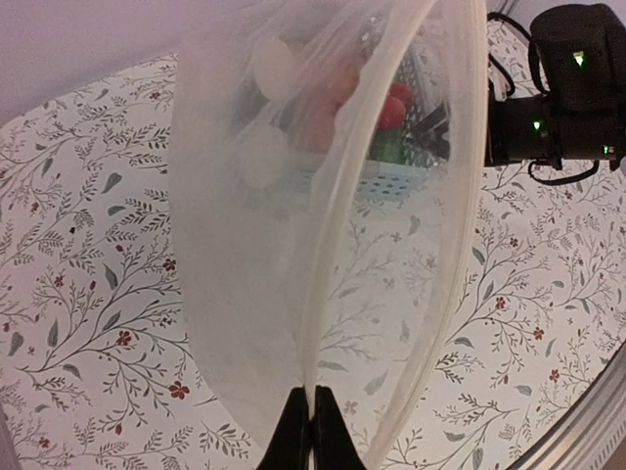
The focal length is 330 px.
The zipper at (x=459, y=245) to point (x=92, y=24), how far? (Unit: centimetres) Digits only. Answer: 57.2
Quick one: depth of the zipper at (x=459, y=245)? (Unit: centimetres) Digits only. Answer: 35.2
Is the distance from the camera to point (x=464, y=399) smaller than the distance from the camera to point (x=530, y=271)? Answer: Yes
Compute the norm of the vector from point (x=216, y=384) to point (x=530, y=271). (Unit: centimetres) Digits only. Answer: 39.6
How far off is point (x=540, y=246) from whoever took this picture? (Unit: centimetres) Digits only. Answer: 38.6
